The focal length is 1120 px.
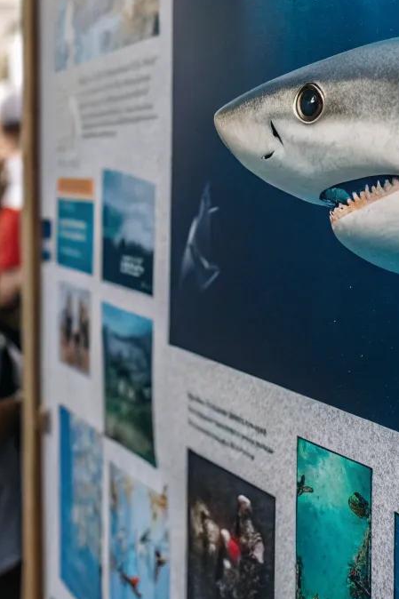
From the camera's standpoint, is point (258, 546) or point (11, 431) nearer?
point (258, 546)

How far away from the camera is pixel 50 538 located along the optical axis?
95.6 inches

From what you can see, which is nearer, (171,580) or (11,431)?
(171,580)

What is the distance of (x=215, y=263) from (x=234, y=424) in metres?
0.22

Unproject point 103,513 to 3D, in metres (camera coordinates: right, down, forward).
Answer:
(-0.17, 0.39, 2.05)

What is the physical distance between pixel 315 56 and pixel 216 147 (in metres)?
0.28

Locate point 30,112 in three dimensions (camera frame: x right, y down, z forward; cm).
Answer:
(-37, -41, 245)

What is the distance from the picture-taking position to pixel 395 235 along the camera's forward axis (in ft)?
3.52

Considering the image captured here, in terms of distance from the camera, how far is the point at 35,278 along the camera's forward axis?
248 cm

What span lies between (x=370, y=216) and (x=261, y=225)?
0.28 meters

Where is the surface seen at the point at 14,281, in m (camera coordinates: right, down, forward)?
(-0.64, -0.06, 3.91)

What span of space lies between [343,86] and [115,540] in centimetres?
112

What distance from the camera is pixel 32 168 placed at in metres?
2.45

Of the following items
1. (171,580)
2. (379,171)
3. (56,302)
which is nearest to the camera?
(379,171)

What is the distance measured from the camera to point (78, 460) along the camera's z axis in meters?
2.21

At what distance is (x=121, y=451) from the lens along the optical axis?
6.38 ft

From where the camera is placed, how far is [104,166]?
1984 millimetres

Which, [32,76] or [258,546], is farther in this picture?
[32,76]

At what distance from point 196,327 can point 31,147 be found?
1.00m

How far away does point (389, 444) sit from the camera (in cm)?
115

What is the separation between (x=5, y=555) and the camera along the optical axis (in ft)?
8.40

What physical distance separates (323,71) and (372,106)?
100mm

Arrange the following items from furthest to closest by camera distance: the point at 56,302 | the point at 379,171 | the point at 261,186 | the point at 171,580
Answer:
1. the point at 56,302
2. the point at 171,580
3. the point at 261,186
4. the point at 379,171
